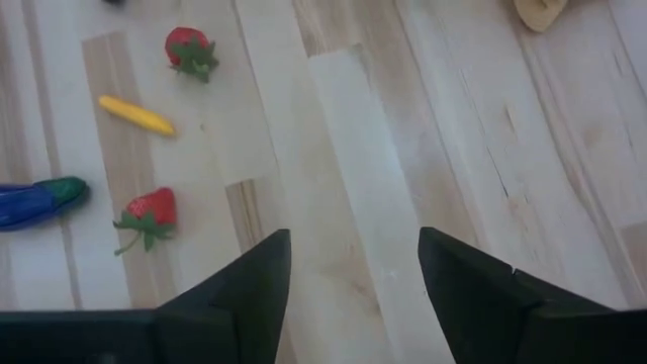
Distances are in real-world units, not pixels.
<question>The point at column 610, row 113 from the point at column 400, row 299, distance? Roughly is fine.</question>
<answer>Approximately 205 mm.</answer>
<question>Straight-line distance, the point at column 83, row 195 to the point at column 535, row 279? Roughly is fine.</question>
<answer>My estimate is 294 mm.</answer>
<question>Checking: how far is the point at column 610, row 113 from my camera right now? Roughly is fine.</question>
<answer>The camera is 238 mm from the point at column 610, row 113.</answer>
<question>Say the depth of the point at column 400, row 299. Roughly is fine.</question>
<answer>The camera is 233 mm from the point at column 400, row 299.</answer>
